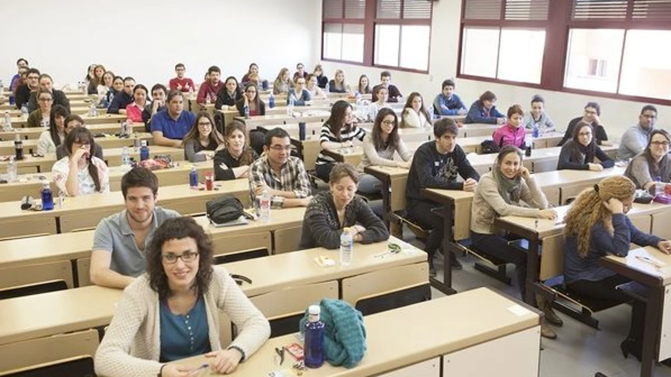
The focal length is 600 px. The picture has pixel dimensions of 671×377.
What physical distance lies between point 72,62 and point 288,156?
37.3ft

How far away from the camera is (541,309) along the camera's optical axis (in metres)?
4.19

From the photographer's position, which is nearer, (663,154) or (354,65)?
(663,154)

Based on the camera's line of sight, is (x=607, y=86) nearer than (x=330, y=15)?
Yes

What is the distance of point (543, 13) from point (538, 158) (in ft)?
13.6

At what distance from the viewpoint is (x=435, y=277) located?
5004 mm

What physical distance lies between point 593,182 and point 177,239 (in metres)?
4.45

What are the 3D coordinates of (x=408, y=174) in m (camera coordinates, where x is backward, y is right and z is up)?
(-5.25, 0.64, 0.12)

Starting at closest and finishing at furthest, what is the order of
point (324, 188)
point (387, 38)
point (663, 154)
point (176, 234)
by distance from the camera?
point (176, 234), point (663, 154), point (324, 188), point (387, 38)

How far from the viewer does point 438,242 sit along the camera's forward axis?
4.96m

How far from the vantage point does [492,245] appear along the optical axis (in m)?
4.39

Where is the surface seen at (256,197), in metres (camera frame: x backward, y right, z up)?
(-4.20, -0.56, -0.06)

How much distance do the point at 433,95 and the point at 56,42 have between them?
8.72 m

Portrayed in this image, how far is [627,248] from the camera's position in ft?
11.7

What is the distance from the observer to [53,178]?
4.52 meters

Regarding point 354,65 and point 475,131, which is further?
point 354,65

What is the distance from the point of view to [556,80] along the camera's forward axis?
942cm

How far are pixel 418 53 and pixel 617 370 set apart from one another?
10.0 m

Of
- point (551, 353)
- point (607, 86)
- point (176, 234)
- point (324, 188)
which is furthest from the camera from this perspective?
point (607, 86)

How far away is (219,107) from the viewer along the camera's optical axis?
31.3 ft

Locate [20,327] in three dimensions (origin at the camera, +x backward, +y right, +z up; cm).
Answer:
(-246, -130, -58)

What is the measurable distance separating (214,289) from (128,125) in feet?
17.0

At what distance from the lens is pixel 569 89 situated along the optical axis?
9266mm
